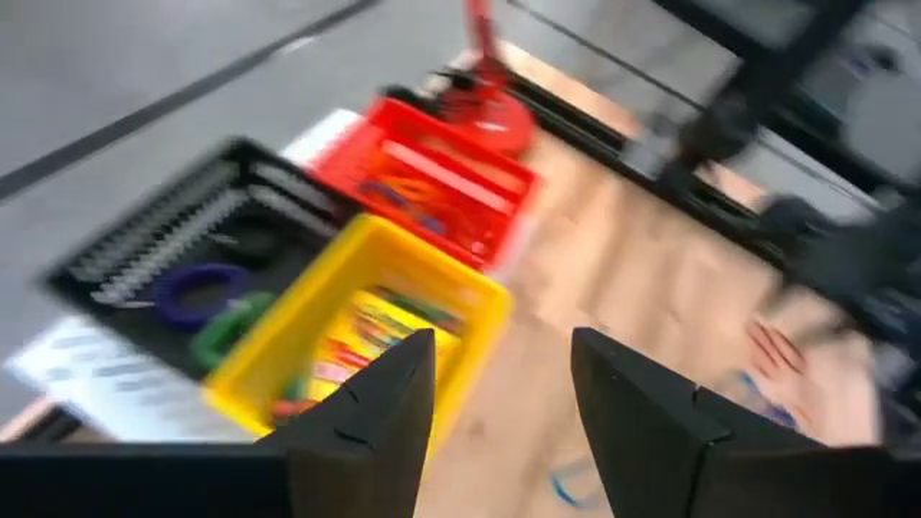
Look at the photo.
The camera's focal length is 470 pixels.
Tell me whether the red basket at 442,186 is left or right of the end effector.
Left
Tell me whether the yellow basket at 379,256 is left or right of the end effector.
Left
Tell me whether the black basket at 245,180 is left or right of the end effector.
Left
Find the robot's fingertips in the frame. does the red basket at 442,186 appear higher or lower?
Higher
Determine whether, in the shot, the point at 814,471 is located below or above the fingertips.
Below
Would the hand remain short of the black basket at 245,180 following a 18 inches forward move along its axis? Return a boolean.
False
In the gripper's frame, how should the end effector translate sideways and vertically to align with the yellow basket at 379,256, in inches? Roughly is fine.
Left 3 inches / down 2 inches
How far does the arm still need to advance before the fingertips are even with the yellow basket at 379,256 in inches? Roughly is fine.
9 inches
